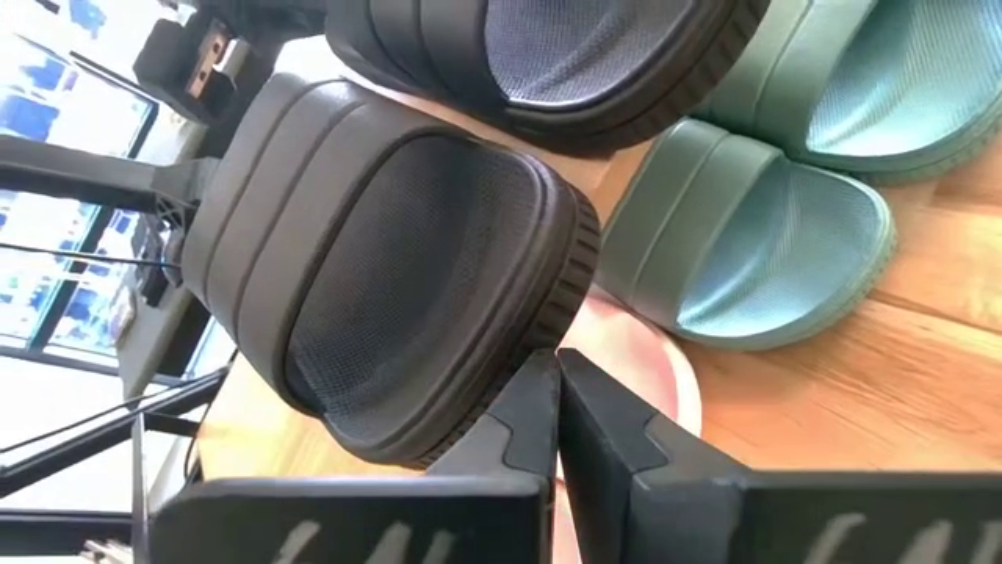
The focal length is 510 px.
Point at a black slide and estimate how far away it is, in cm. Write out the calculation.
Position in the image: (392, 253)
Opposite edges: (309, 414), (453, 127)
Apparent span = sqrt((453 - 309)**2 + (414 - 127)**2) = 321 px
Actual span ~ 8.5 cm
Depth = focal length * actual span / apparent span = 510 * 8.5 / 321 = 13.5 cm
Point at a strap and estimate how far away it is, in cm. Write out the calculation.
Position in the image: (705, 166)
Opposite edges: (623, 301), (728, 133)
Apparent span = sqrt((728 - 623)**2 + (301 - 133)**2) = 198 px
Actual span ~ 9.4 cm
Depth = focal length * actual span / apparent span = 510 * 9.4 / 198 = 24.2 cm
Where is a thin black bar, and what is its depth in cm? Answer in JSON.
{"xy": [28, 470], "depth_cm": 49.4}
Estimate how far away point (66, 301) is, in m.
2.67
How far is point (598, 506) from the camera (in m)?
0.07
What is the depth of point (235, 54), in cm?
32.3
